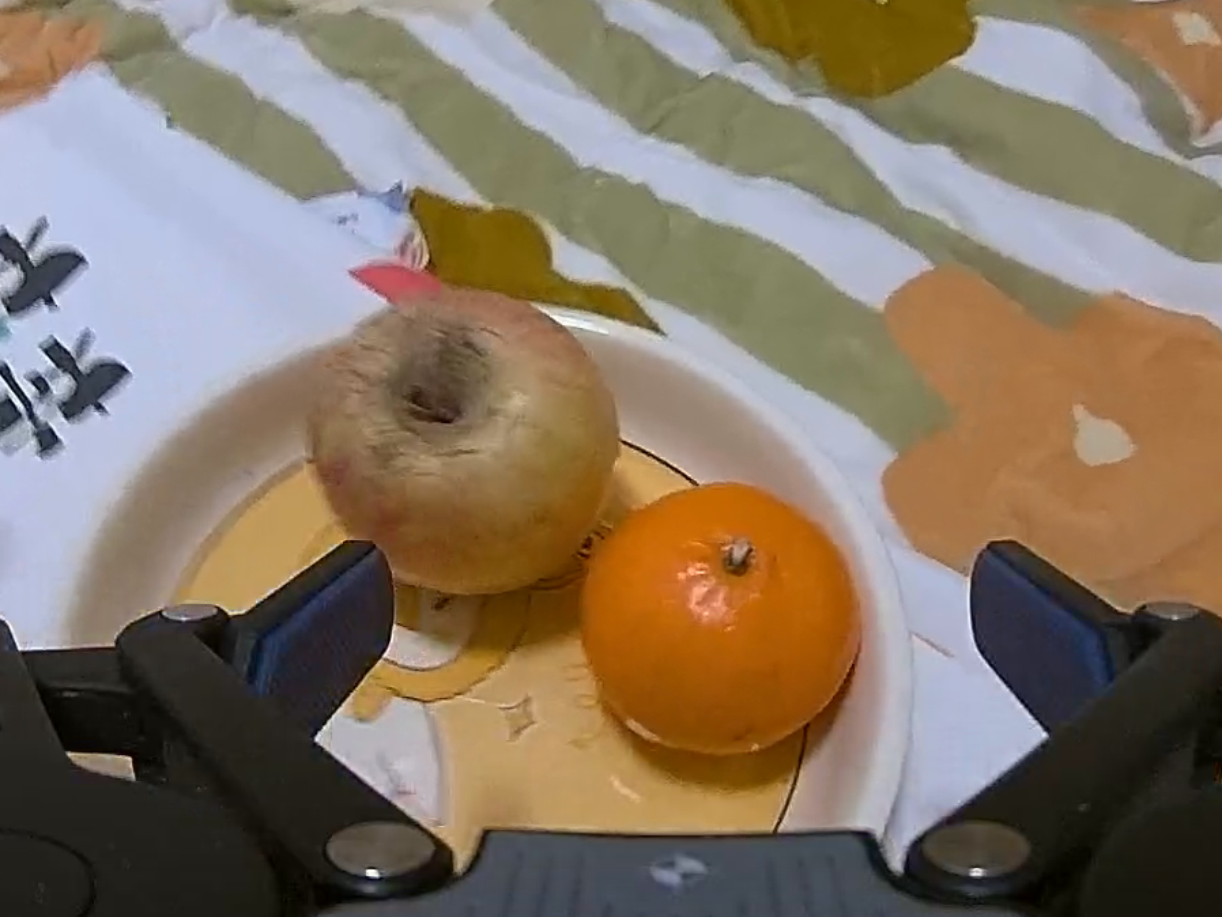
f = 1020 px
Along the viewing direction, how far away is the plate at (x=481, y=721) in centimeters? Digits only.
22.2
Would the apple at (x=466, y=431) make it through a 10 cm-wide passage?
yes
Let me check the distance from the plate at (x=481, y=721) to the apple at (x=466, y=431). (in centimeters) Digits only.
7.2
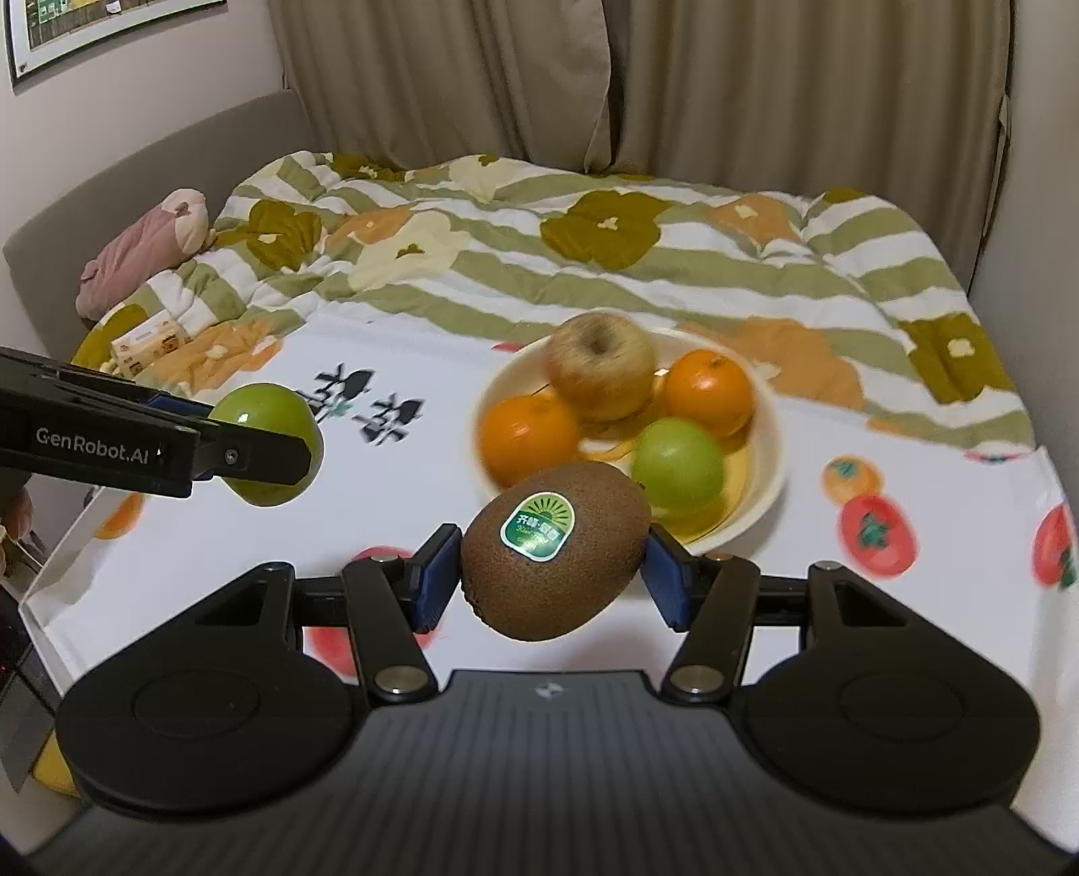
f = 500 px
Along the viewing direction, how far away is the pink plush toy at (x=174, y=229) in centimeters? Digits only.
84.1
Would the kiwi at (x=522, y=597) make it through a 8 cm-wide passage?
yes
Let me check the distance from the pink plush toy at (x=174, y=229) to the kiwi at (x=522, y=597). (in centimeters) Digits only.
119.2
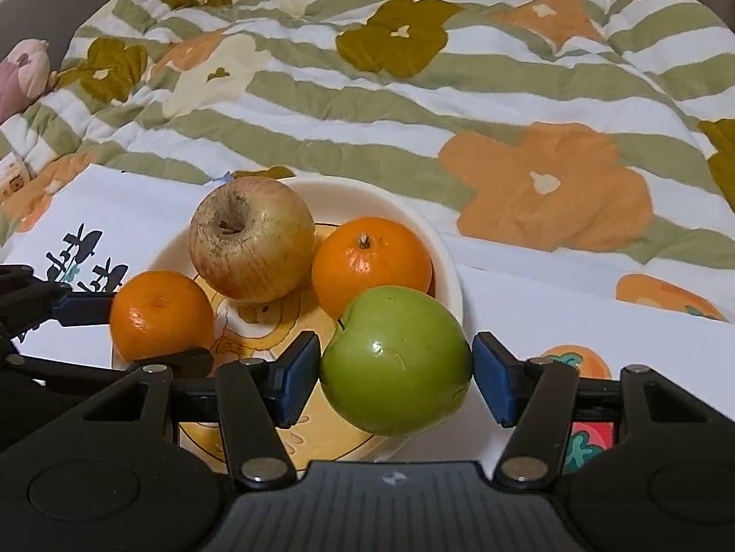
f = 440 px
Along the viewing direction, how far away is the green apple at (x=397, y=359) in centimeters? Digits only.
12.0
